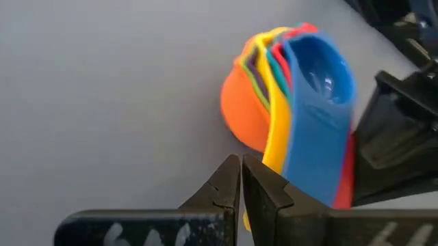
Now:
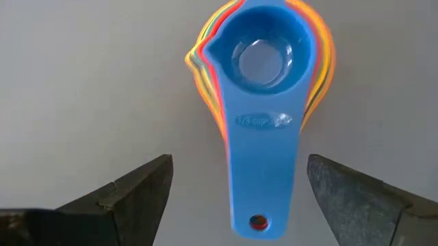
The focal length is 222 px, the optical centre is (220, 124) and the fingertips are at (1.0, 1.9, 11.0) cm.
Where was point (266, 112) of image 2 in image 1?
[327, 111]
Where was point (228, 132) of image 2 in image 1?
[296, 111]
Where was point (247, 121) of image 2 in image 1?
[312, 111]
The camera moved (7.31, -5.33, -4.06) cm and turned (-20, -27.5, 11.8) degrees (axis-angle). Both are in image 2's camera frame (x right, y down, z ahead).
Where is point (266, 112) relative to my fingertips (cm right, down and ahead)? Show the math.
In image 1: (327, 111)
Lens distortion: small
Corrected for the turn = (327, 111) rotated by (20, 27.5, -11.8) degrees = (532, -60)
Disparity in x = 532 − 266 = 266 px
Pixels from centre = 532 − 220 = 312 px
Depth = (focal length × move right − pixels from centre × move ahead) / disparity = (222 × 7.31 − 312 × (-4.06)) / 266 = (1622.82 − (-1266.72)) / 266 = 2889.54 / 266 = 10.9 cm
Right of the camera = (x − centre x) × depth / focal length = (266 − 220) × 10.9 / 222 = 2.3 cm
Down from the camera = (y − centre y) × depth / focal length = (112 − 124) × 10.9 / 222 = -0.6 cm
Offset = (right, down, depth) − fingertips = (2.3, -0.6, 10.9) − (1.0, 1.9, 11.0) = (1.3, -2.5, -0.1) cm
Between the fingers? no
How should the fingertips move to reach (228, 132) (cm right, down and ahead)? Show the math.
In image 1: (296, 111)
Lens distortion: small
Corrected for the turn = (296, 111) rotated by (20, 27.5, -11.8) degrees = (458, -36)
Disparity in x = 458 − 228 = 230 px
Pixels from centre = 458 − 220 = 238 px
Depth = (focal length × move right − pixels from centre × move ahead) / disparity = (222 × 7.31 − 238 × (-4.06)) / 230 = (1622.82 − (-966.28)) / 230 = 2589.1 / 230 = 11.3 cm
Right of the camera = (x − centre x) × depth / focal length = (228 − 220) × 11.3 / 222 = 0.4 cm
Down from the camera = (y − centre y) × depth / focal length = (132 − 124) × 11.3 / 222 = 0.4 cm
Offset = (right, down, depth) − fingertips = (0.4, 0.4, 11.3) − (1.0, 1.9, 11.0) = (-0.6, -1.5, 0.3) cm
Between the fingers? maybe
